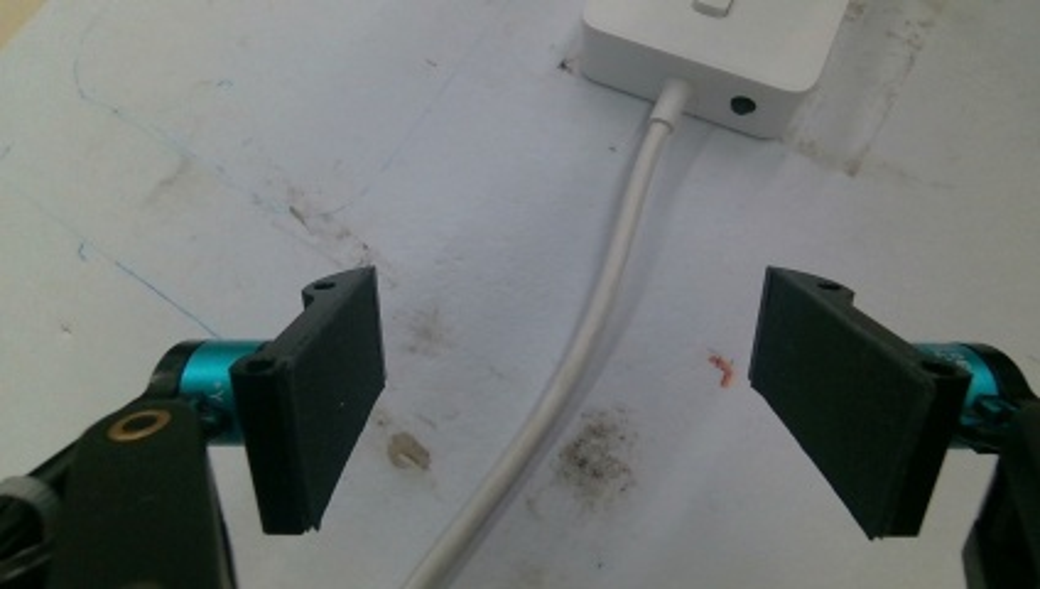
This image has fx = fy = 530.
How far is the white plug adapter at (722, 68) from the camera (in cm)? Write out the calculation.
Physical size ≈ 8.3 cm
Edges: (582, 68), (820, 68)
Size in the image = 820 - 582 = 238 px
Depth = focal length · physical size / size in the image = 530 · 8.3 / 238 = 18.5 cm
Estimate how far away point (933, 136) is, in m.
0.194
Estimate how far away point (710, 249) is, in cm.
18.8
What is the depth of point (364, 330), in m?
0.101
